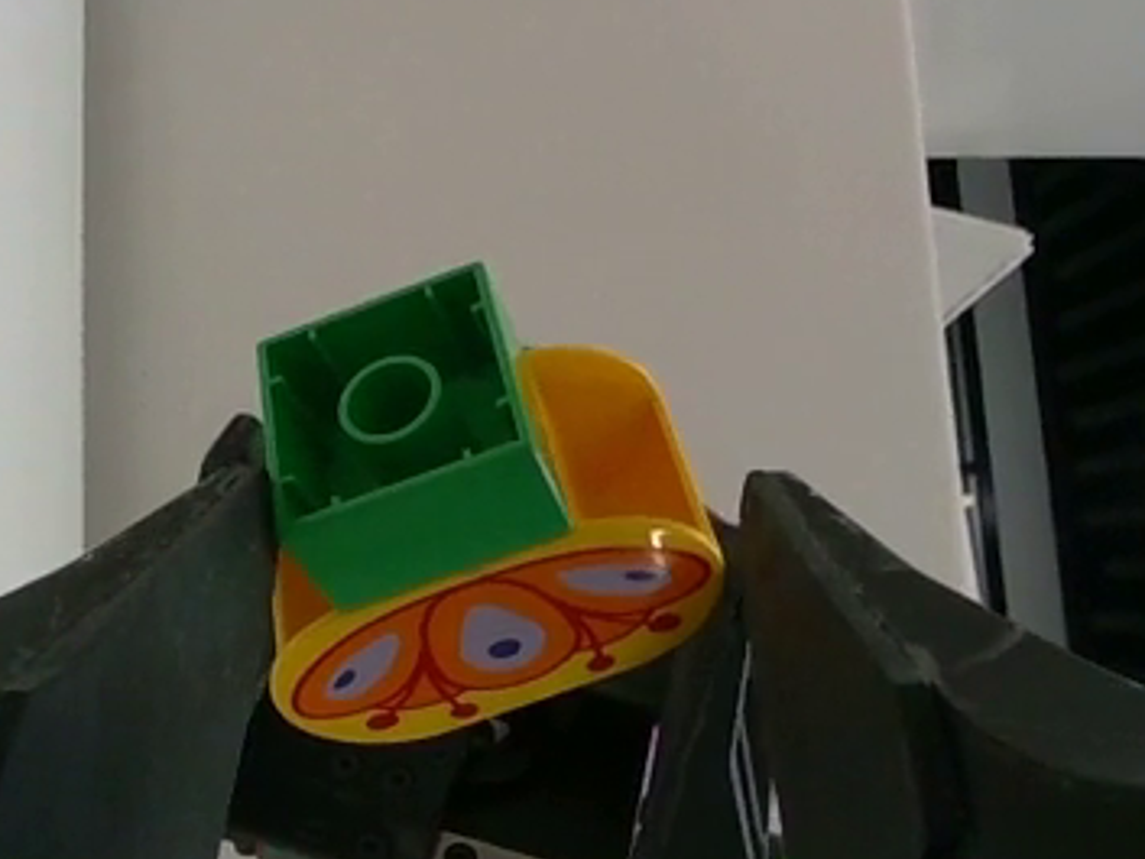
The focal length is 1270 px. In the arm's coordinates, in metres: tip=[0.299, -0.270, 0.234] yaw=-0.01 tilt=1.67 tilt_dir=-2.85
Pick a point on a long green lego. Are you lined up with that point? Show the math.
Long green lego: at (407, 458)
Spot straight below the gripper: (524, 493)
Error right in the image ≈ 0.006 m, after correcting for the viewing angle (in raw pixels, the point is left of the landing spot)
Error up in the image ≈ -0.011 m, after correcting for the viewing angle (in raw pixels, the point is above the landing spot)
Image right, in the arm's axes = (cos(yaw), sin(yaw)) = (cos(-0.01), sin(-0.01)) = (1.000, -0.010)
Image up, in the arm's axes = (-sin(yaw), cos(yaw)) = (0.010, 1.000)
Move = error right * image right + error up * image up = 0.006 * (1.000, -0.010) + (-0.011) * (0.010, 1.000) = (0.006, -0.011) m
Goal = tip + move = (0.299, -0.270) + (0.006, -0.011) = (0.305, -0.281) m
Length of the move = sqrt(0.006^2 + (-0.011)^2) = 0.013 m
Lined up (within 0.02 m)? 0.013 < 0.02, so yes
